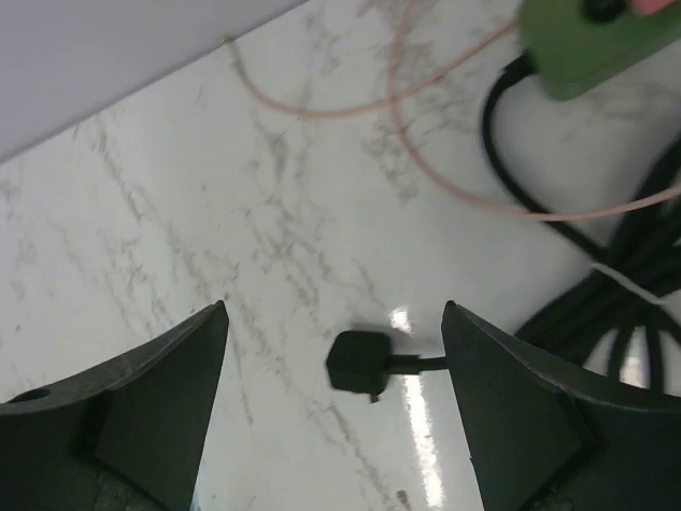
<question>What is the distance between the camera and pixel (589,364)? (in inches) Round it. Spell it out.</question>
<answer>eight inches</answer>
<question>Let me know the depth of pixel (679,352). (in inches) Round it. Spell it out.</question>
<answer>eight inches</answer>
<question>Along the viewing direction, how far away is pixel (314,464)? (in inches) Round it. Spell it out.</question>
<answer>eleven inches</answer>
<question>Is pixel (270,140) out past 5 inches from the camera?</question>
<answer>yes</answer>
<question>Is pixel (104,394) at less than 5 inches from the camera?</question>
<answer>yes</answer>
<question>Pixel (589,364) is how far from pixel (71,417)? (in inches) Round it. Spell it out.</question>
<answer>nine inches</answer>
